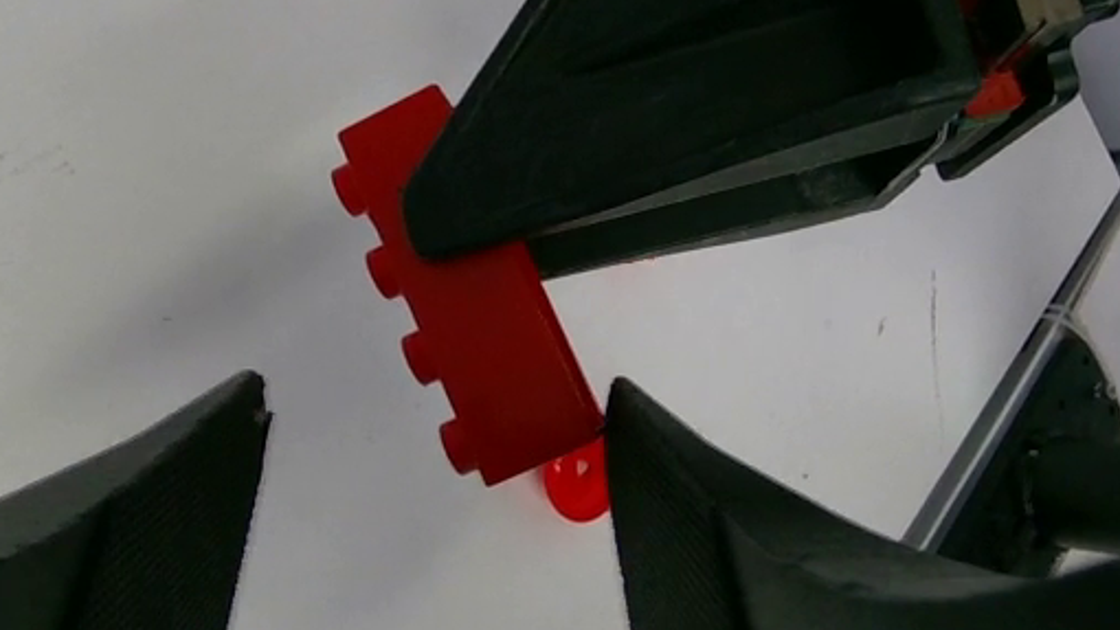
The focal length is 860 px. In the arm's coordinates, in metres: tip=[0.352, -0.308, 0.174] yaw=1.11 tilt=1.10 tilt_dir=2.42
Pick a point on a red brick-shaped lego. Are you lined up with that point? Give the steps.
Red brick-shaped lego: at (490, 336)
Spot straight below the gripper: (430, 388)
Error right in the image: about 0.002 m
Error up in the image: about 0.008 m
Image right, in the arm's axes = (cos(yaw), sin(yaw)) = (cos(1.11), sin(1.11)) = (0.445, 0.896)
Image up, in the arm's axes = (-sin(yaw), cos(yaw)) = (-0.896, 0.445)
Move = error right * image right + error up * image up = 0.002 * (0.445, 0.896) + 0.008 * (-0.896, 0.445) = (-0.006, 0.005) m
New position = tip + move = (0.352, -0.308) + (-0.006, 0.005) = (0.346, -0.303) m
Distance to move = sqrt((-0.006)^2 + 0.005^2) = 0.008 m
Lined up (within 0.02 m)? 0.008 < 0.02, so yes
